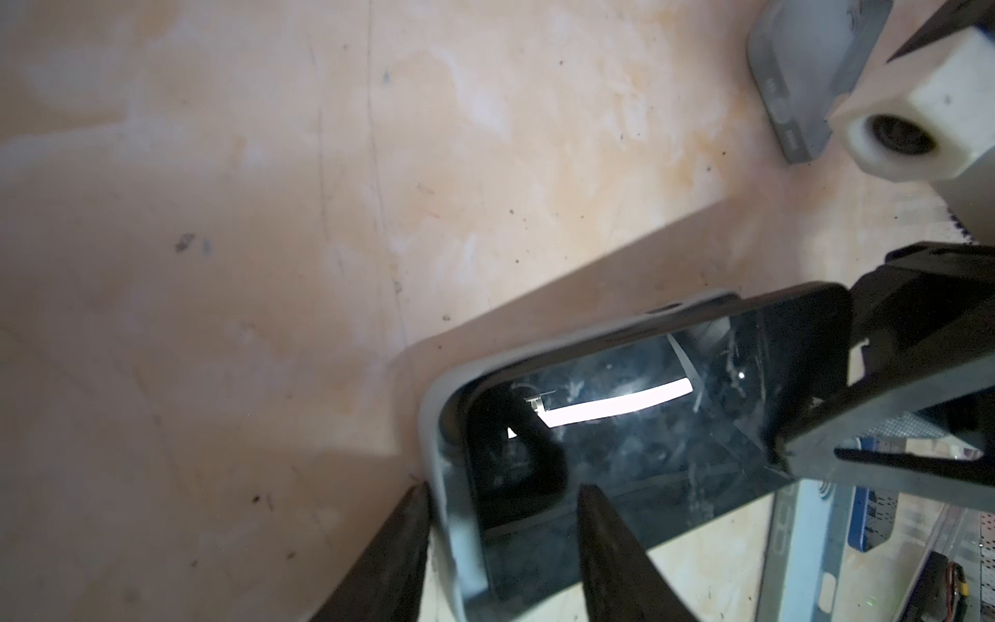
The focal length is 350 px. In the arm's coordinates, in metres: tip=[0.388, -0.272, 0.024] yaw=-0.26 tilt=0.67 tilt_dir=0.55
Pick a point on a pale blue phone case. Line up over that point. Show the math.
Pale blue phone case: pixel (441, 463)
Spot straight below the gripper: (502, 509)
Gap right in the picture ≈ -0.016 m
Gap up in the picture ≈ 0.014 m
Picture right, in the arm's axes = (cos(yaw), sin(yaw)) = (cos(-0.26), sin(-0.26)) = (0.966, -0.257)
Picture up, in the arm's axes = (-sin(yaw), cos(yaw)) = (0.257, 0.966)
Move = gap right * picture right + gap up * picture up = -0.016 * (0.966, -0.257) + 0.014 * (0.257, 0.966) = (-0.012, 0.018) m
Goal = tip + move = (0.388, -0.272) + (-0.012, 0.018) = (0.376, -0.254) m
Distance to move = sqrt((-0.012)^2 + 0.018^2) = 0.022 m
Lined up already (within 0.02 m)? 0.022 >= 0.02, so no
